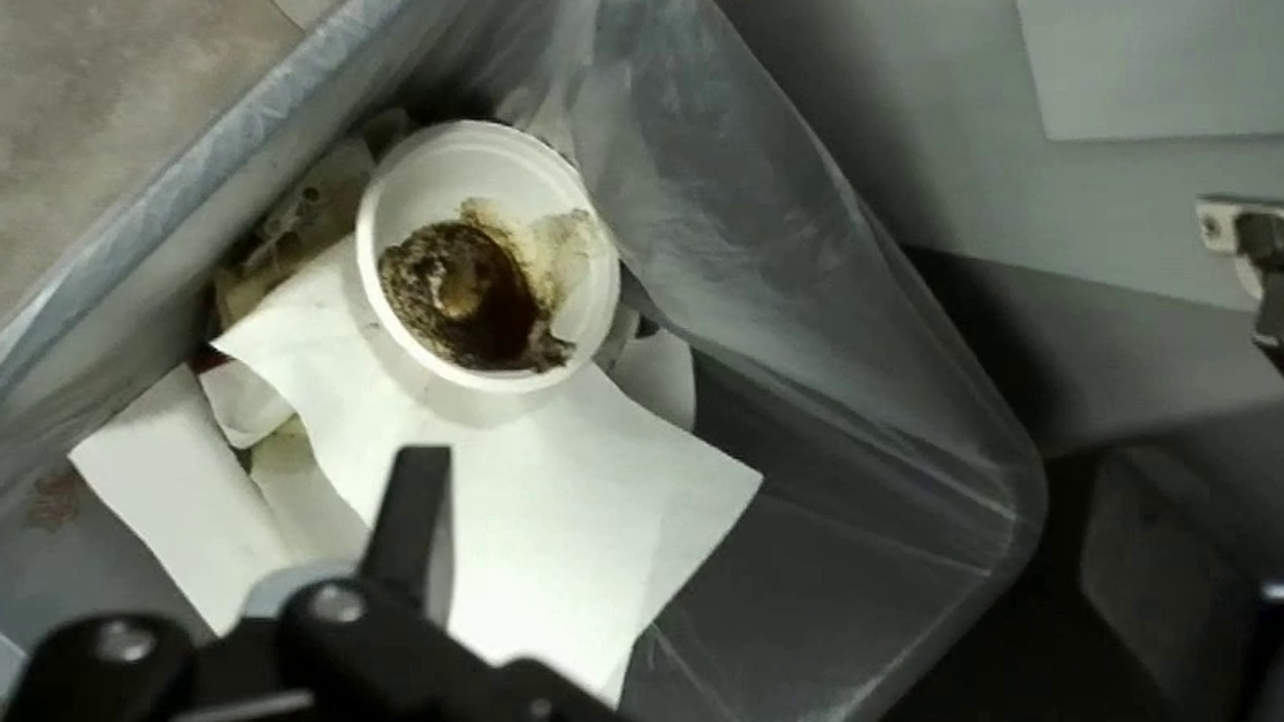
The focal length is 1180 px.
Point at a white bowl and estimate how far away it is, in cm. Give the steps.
Pixel: (462, 162)
Endpoints: (419, 132), (549, 385)
Size in pixels = √((549 − 419)² + (385 − 132)²) = 284 px
True size ≈ 15.4 cm
Depth = focal length × true size / size in pixels = 1180 × 15.4 / 284 = 64.0 cm
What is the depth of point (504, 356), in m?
0.678
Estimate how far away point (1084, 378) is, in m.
0.524
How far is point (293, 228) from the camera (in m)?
0.646
